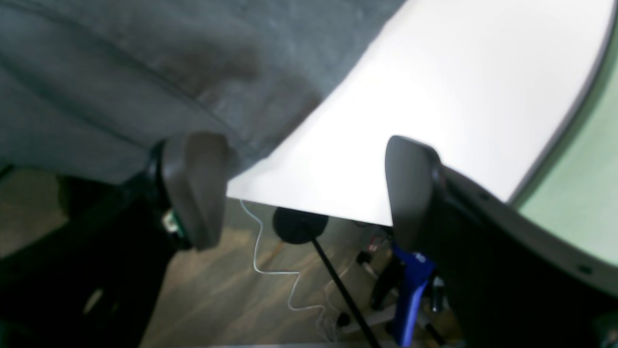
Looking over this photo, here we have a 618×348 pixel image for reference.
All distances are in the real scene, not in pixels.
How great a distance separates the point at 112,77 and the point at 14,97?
0.116ft

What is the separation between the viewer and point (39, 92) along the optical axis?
99 millimetres

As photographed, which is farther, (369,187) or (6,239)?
(6,239)

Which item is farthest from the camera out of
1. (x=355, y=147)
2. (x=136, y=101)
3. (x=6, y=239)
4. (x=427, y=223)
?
(x=6, y=239)

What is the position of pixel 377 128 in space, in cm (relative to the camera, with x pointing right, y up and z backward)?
(3.7, 2.5, -15.3)

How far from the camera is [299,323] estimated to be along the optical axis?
124.4 cm

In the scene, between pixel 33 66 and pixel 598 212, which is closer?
pixel 33 66

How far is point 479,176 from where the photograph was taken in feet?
0.65

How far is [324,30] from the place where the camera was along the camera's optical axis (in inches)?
4.73

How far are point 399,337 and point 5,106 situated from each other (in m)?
0.34

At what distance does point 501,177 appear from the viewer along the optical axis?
20.7 cm

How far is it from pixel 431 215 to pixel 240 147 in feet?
0.28

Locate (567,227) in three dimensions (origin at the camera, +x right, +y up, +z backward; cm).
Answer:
(24.8, -5.2, -26.8)

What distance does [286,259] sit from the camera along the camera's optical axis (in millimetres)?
1062

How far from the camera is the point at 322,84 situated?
0.13 m

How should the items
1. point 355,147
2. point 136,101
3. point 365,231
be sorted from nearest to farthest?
point 136,101 → point 355,147 → point 365,231

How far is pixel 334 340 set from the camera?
1377 millimetres

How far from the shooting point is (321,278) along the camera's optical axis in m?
1.17

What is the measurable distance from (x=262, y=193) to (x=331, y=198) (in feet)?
0.14

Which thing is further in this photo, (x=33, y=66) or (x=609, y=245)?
(x=609, y=245)

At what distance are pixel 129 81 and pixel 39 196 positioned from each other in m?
0.83

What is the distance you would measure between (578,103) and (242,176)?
0.800ft

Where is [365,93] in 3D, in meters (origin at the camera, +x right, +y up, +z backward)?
(0.028, 0.041, -0.142)
